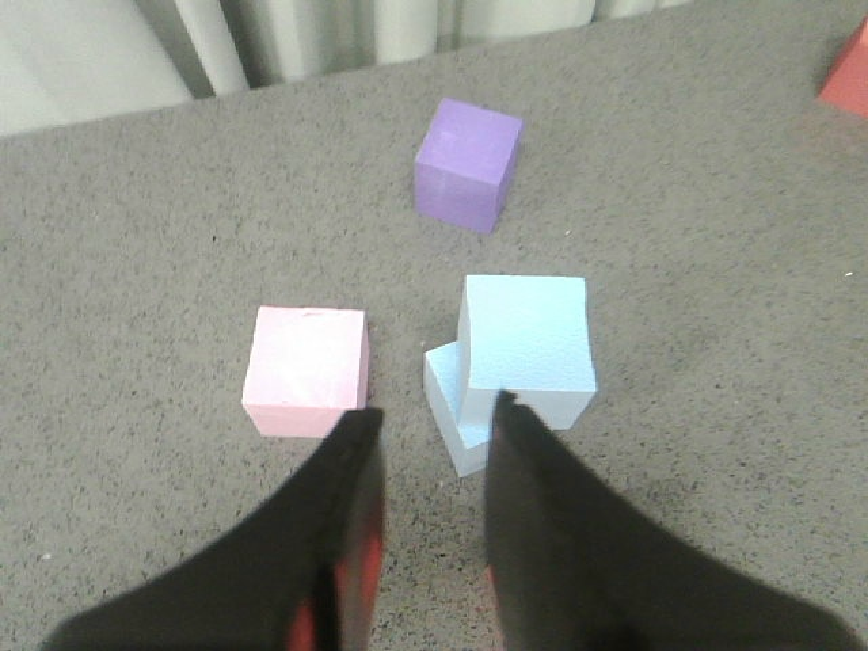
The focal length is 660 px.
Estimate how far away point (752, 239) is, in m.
0.490
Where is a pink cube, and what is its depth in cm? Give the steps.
Pixel: (308, 353)
Edges: (302, 436), (308, 308)
Apparent span = sqrt((308 - 302)^2 + (436 - 308)^2) = 128 px
True span: about 7.7 cm
Distance = focal length * true span / apparent span = 660 * 7.7 / 128 = 39.7 cm
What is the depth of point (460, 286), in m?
0.464
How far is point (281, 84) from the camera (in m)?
0.554
